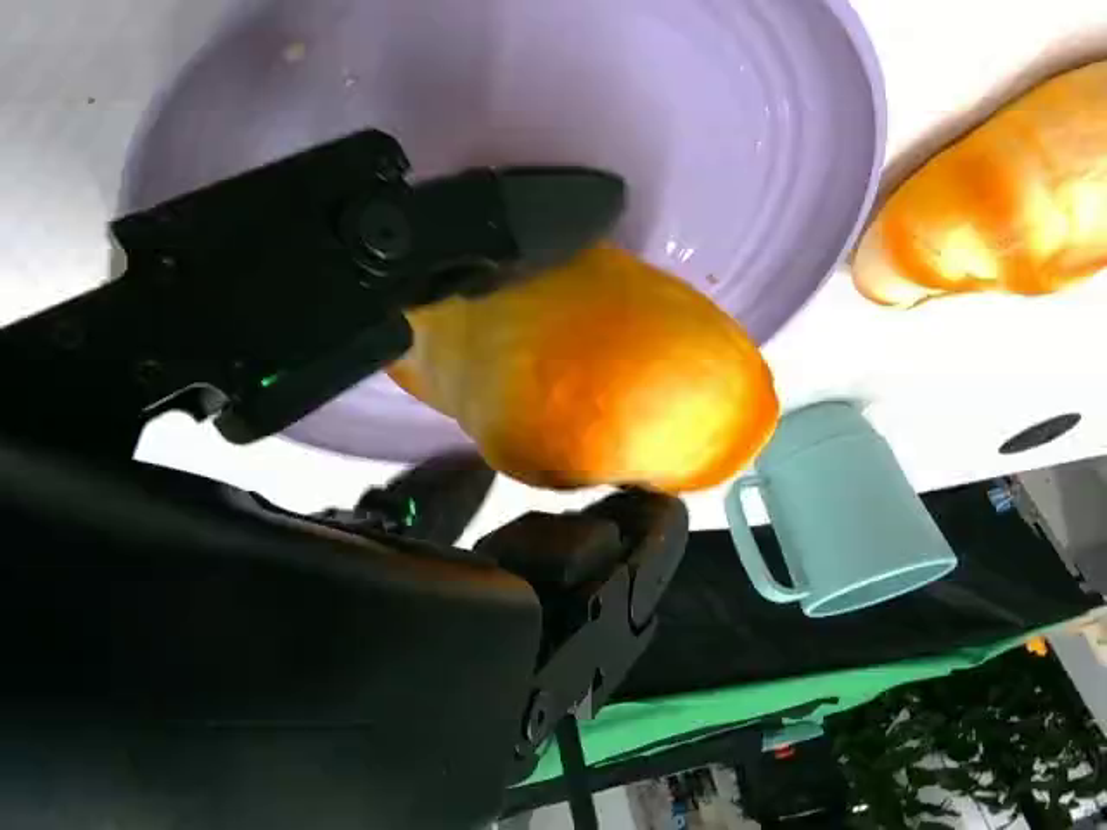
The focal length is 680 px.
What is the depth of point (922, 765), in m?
3.494
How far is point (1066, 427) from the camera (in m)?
0.494
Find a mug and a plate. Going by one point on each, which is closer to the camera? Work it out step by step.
Mug: pixel (858, 536), depth ~ 32.6 cm
Plate: pixel (735, 111), depth ~ 18.2 cm
Depths: 18.2 < 32.6
Closer to the camera: plate
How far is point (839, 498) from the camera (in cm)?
33.7
